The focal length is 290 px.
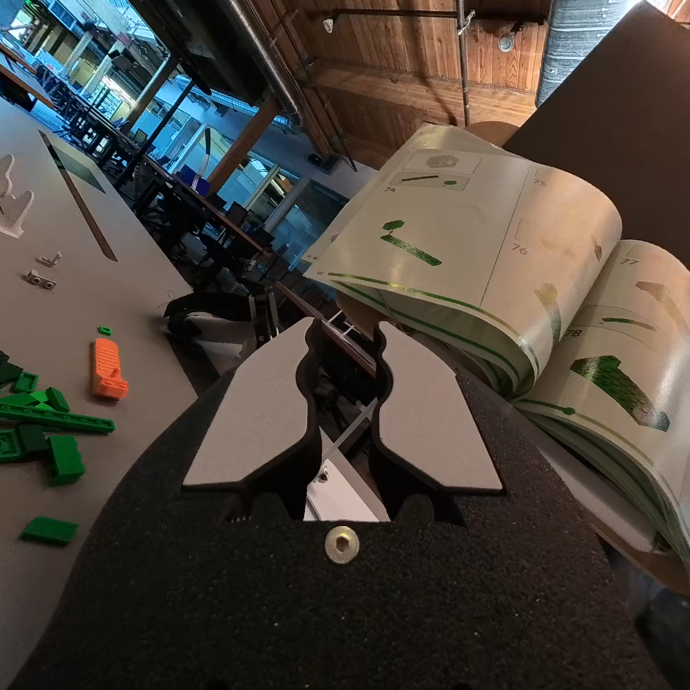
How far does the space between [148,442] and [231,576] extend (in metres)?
0.185

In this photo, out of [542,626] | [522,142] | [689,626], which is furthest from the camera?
[689,626]

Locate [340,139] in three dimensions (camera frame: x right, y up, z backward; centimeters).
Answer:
(-7.9, 333.5, -469.3)

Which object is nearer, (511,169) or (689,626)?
(511,169)

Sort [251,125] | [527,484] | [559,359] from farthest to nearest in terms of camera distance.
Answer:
[251,125] > [559,359] > [527,484]

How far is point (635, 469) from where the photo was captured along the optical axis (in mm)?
146

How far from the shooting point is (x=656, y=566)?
6.73 inches

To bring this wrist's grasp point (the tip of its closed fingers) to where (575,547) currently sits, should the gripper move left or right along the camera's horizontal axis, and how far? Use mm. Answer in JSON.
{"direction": "right", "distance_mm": 42}

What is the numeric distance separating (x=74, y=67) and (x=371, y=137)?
4809 millimetres

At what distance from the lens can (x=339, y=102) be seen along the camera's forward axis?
4532 millimetres

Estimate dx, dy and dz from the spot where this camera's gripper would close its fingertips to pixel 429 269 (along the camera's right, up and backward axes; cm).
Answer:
(5.1, 3.7, -3.5)

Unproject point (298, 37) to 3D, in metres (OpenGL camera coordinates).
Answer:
(-0.649, 4.283, -4.038)

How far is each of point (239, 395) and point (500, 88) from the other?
391.6cm

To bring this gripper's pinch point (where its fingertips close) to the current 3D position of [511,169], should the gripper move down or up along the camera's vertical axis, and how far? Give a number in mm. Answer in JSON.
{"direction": "up", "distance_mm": 120}

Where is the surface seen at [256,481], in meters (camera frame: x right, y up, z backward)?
(-0.019, -0.030, -0.063)

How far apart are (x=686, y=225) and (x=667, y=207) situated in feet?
0.068

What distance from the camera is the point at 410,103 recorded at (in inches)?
126.34

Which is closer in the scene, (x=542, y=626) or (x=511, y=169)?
(x=542, y=626)

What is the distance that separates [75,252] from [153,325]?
20.6 centimetres

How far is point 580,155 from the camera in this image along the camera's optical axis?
9.62 inches

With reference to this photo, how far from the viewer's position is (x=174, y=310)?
12.99 inches

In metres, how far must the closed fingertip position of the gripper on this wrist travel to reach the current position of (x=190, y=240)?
5.743

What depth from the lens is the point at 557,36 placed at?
1431 mm

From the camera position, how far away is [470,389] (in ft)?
0.288

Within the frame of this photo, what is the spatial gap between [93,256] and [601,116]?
0.633 m

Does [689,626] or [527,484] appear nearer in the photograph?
[527,484]

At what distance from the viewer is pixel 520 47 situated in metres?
2.368
